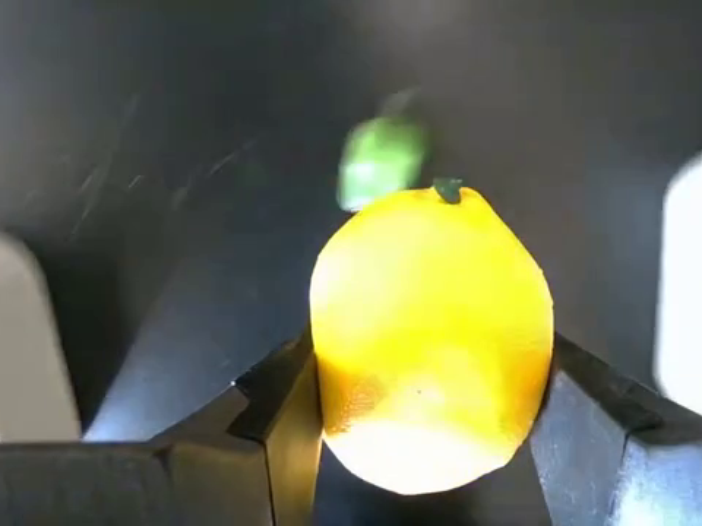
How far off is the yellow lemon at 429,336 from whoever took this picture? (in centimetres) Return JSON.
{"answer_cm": 8.1}
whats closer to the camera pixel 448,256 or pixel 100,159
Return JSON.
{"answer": "pixel 448,256"}
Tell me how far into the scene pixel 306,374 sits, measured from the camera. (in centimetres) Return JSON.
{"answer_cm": 8.0}
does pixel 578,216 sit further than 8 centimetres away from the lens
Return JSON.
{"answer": true}
